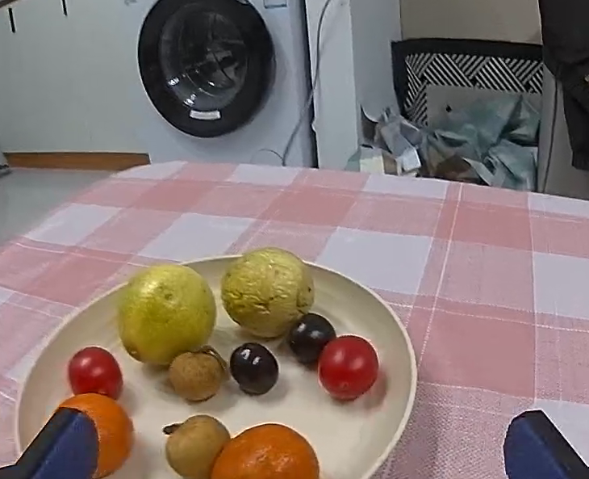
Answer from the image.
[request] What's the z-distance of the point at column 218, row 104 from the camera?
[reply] about 1437 mm
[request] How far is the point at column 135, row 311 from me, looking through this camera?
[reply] about 233 mm
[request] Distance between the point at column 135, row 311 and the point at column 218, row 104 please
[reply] about 1290 mm
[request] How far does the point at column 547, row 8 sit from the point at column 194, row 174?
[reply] about 822 mm
